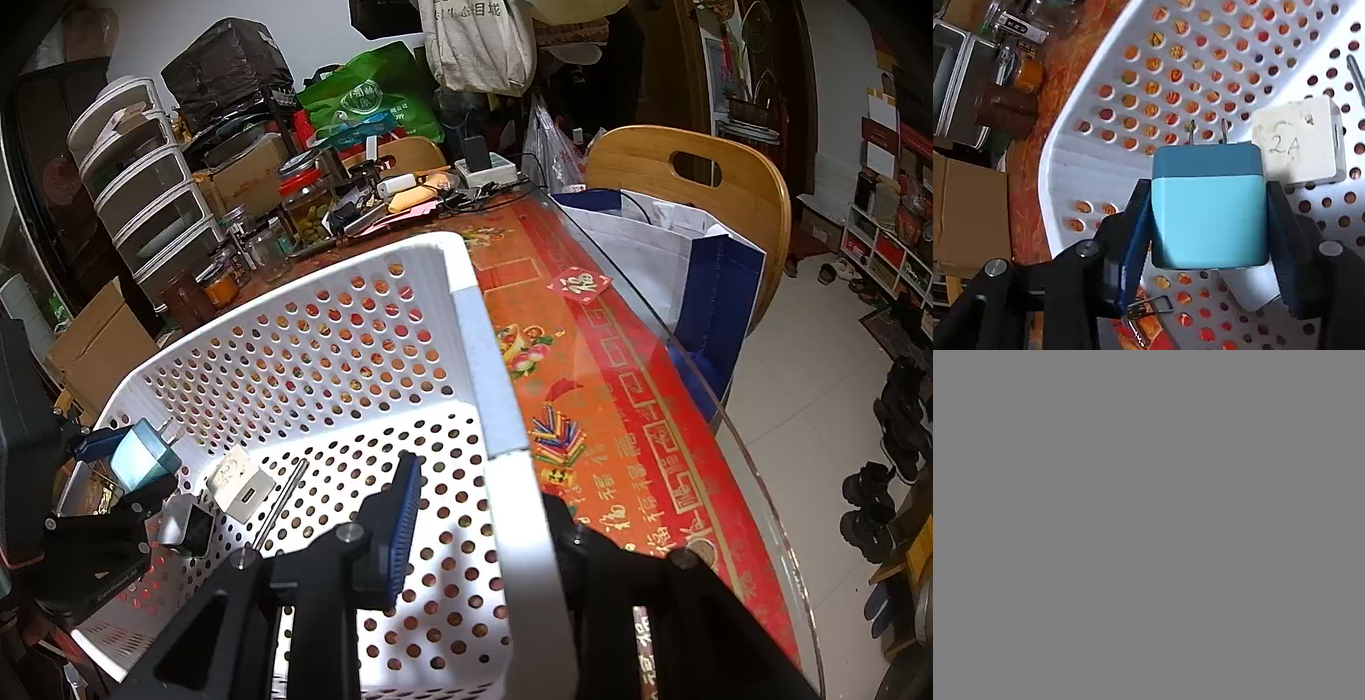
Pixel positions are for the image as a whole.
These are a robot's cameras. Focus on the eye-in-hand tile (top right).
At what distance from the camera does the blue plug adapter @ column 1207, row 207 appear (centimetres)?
about 10.5 centimetres
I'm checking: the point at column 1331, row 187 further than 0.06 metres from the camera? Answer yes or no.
yes
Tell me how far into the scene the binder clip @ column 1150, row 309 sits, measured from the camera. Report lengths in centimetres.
about 14.3 centimetres
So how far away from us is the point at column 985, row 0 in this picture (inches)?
about 30.4 inches
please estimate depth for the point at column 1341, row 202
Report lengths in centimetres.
about 15.0 centimetres
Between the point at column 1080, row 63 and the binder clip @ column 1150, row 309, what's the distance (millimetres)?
about 398 millimetres
